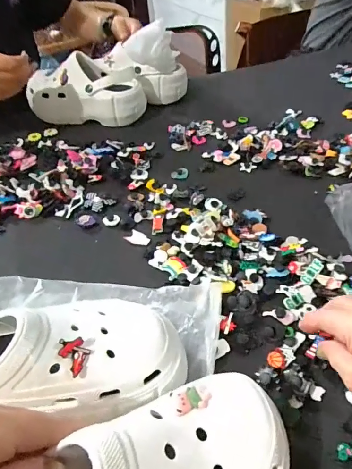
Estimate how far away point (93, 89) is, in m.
0.706
